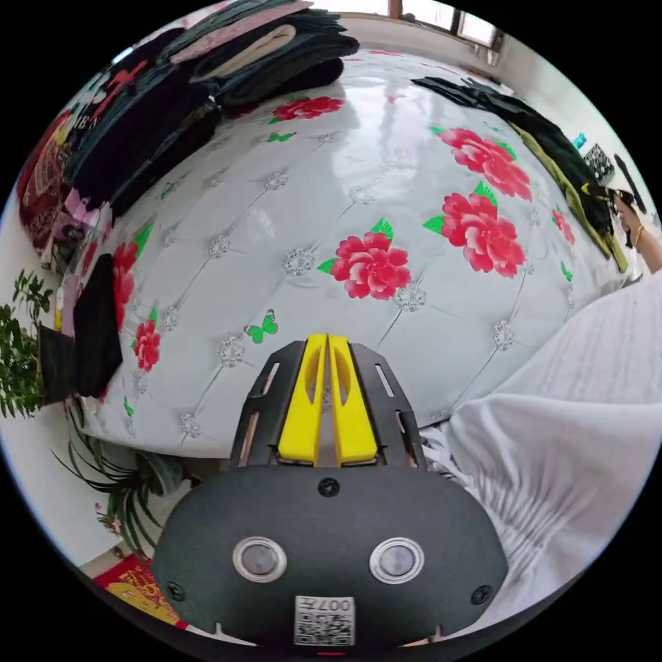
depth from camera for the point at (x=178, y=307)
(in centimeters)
About 20.9 centimeters
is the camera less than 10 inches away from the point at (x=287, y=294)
Yes
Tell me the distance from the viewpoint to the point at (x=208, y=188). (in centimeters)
About 21.6 centimeters
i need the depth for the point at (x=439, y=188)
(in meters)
About 0.189 meters
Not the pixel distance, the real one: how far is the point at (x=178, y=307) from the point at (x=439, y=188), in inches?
About 15.0 inches
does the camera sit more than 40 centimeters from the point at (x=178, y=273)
No
